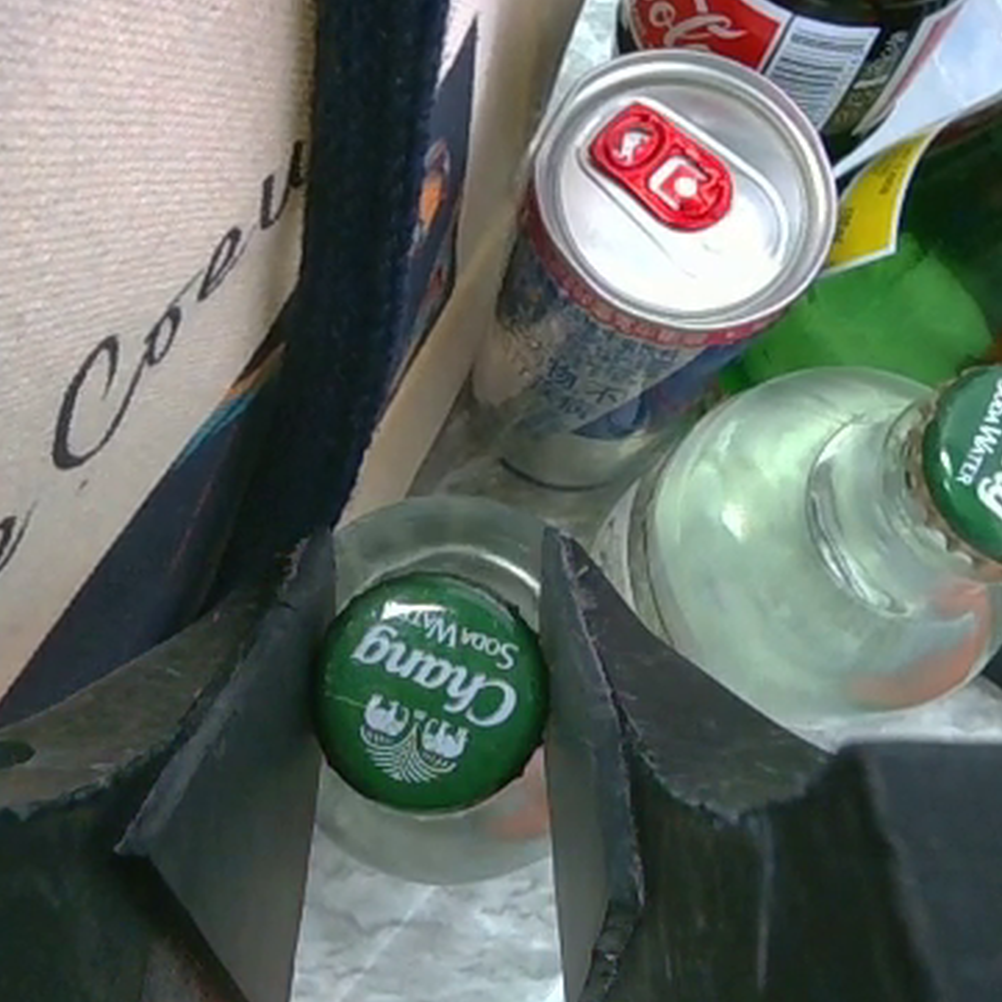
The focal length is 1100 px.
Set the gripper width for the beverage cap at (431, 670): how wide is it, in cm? 2.5 centimetres or so.
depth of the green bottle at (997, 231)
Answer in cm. 18.7 centimetres, roughly.
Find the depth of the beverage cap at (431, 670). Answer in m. Depth: 0.117 metres.
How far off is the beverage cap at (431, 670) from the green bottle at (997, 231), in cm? 13.2 centimetres or so.
